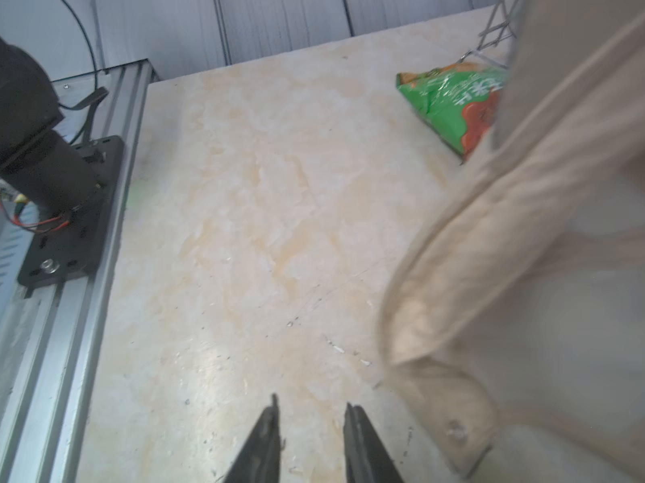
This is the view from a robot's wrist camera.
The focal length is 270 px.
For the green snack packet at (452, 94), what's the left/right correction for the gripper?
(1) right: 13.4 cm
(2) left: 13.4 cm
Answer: 1
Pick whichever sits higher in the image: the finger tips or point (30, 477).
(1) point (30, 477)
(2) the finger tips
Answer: 2
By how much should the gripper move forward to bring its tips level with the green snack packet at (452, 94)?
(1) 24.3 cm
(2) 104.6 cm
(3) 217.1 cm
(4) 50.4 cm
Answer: 1
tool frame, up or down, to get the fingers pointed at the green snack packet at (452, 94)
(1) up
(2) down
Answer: 1
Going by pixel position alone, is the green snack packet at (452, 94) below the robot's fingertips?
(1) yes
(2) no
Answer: 2
